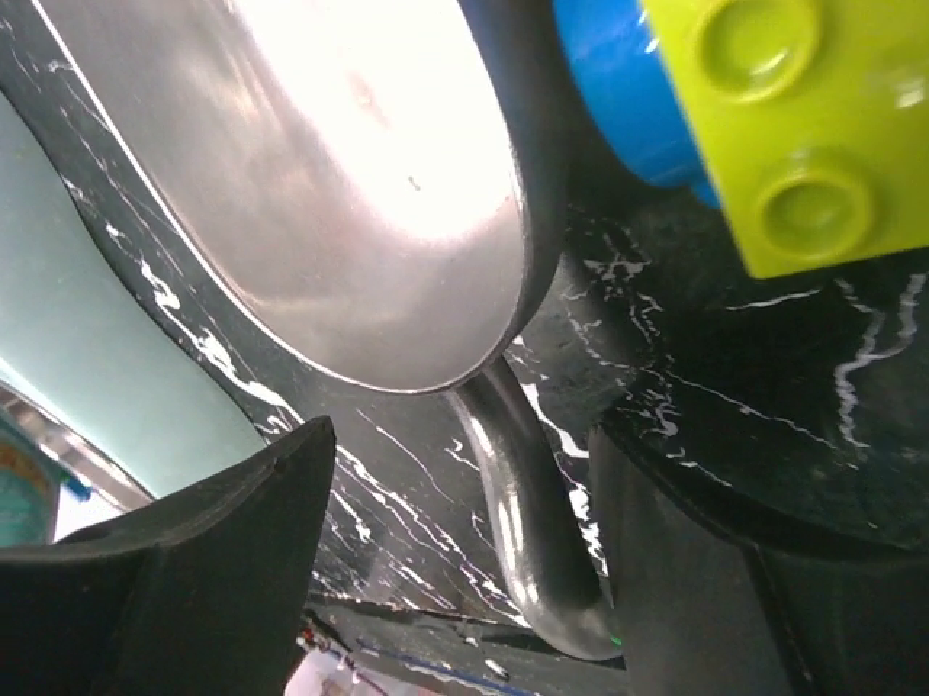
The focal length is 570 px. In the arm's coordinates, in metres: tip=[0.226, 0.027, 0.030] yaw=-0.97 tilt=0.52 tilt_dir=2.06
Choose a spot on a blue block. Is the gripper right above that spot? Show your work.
Blue block: pixel (624, 87)
Going straight down, the gripper lands at: (493, 380)
Error right in the picture ≈ 0.030 m
Error up in the picture ≈ 0.098 m
Picture right, in the arm's axes = (cos(yaw), sin(yaw)) = (cos(-0.97), sin(-0.97)) = (0.565, -0.825)
Picture up, in the arm's axes = (-sin(yaw), cos(yaw)) = (0.825, 0.565)
Move = error right × picture right + error up × picture up = 0.030 × (0.565, -0.825) + 0.098 × (0.825, 0.565) = (0.098, 0.031) m
Goal = tip + move = (0.226, 0.027) + (0.098, 0.031) = (0.324, 0.058) m
Length of the move = √(0.098² + 0.031²) = 0.103 m
Lined up (within 0.02 m)? 0.103 ≥ 0.02, so no
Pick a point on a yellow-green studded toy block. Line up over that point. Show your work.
Yellow-green studded toy block: pixel (813, 131)
Going straight down, the gripper lands at: (493, 380)
Error right in the picture ≈ 0.048 m
Error up in the picture ≈ 0.100 m
Picture right, in the arm's axes = (cos(yaw), sin(yaw)) = (cos(-0.97), sin(-0.97)) = (0.565, -0.825)
Picture up, in the arm's axes = (-sin(yaw), cos(yaw)) = (0.825, 0.565)
Move = error right × picture right + error up × picture up = 0.048 × (0.565, -0.825) + 0.100 × (0.825, 0.565) = (0.110, 0.017) m
Goal = tip + move = (0.226, 0.027) + (0.110, 0.017) = (0.336, 0.044) m
Length of the move = √(0.110² + 0.017²) = 0.111 m
Lined up already (within 0.02 m)? 0.111 ≥ 0.02, so no
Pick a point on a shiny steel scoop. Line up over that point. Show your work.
Shiny steel scoop: pixel (334, 189)
Going straight down, the gripper lands at: (493, 380)
Error right in the picture ≈ -0.028 m
Error up in the picture ≈ 0.062 m
Picture right, in the arm's axes = (cos(yaw), sin(yaw)) = (cos(-0.97), sin(-0.97)) = (0.565, -0.825)
Picture up, in the arm's axes = (-sin(yaw), cos(yaw)) = (0.825, 0.565)
Move = error right × picture right + error up × picture up = -0.028 × (0.565, -0.825) + 0.062 × (0.825, 0.565) = (0.035, 0.058) m
Goal = tip + move = (0.226, 0.027) + (0.035, 0.058) = (0.261, 0.085) m
Length of the move = √(0.035² + 0.058²) = 0.068 m
Lined up already (within 0.02 m)? 0.068 ≥ 0.02, so no
